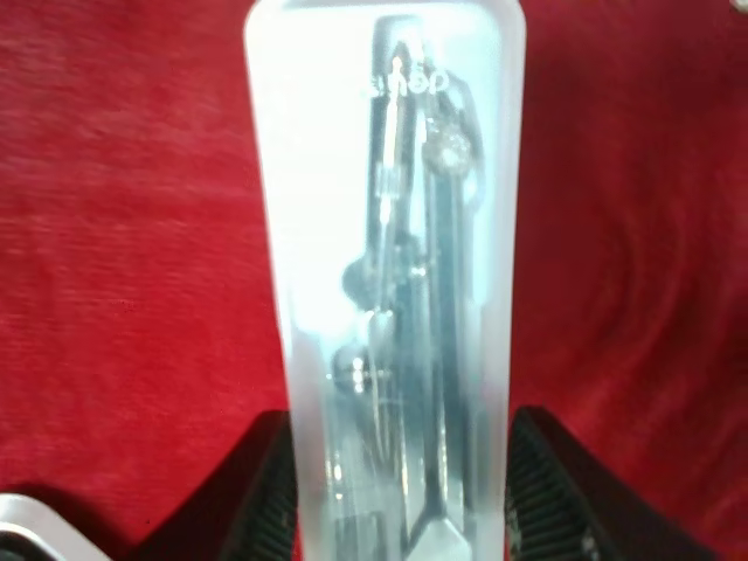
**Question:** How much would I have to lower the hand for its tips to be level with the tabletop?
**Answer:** The tips are 105 mm up.

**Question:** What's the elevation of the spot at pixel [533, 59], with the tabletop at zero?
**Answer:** It's 0 mm up.

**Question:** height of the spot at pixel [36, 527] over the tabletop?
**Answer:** Its height is 16 mm.

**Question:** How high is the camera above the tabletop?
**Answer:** It's 207 mm up.

